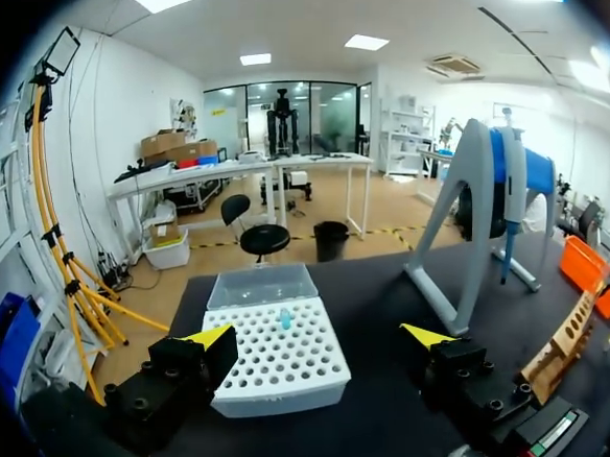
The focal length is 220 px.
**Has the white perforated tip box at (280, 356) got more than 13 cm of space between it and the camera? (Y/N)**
Y

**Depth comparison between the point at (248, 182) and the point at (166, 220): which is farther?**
point at (248, 182)

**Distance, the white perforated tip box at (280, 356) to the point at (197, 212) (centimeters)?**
310

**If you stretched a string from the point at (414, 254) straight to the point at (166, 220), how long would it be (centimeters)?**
242

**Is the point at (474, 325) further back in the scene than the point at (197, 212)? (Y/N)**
N

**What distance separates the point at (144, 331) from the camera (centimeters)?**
104

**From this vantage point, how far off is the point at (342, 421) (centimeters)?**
15

